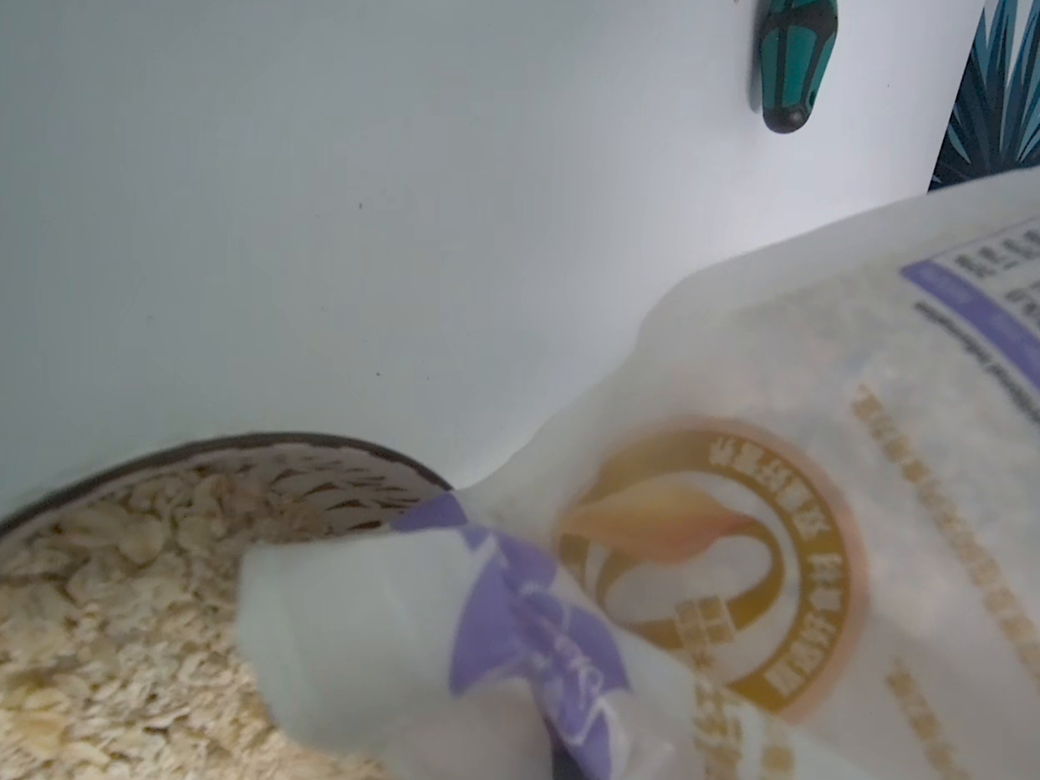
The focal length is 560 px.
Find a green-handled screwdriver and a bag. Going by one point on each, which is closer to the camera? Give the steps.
Green-handled screwdriver: pixel (791, 50), depth ≈ 23.6 cm
Bag: pixel (962, 521), depth ≈ 6.9 cm
Depths: 6.9 < 23.6
Closer: bag
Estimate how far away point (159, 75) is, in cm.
10.6
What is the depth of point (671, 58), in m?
0.21
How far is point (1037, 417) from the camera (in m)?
0.07
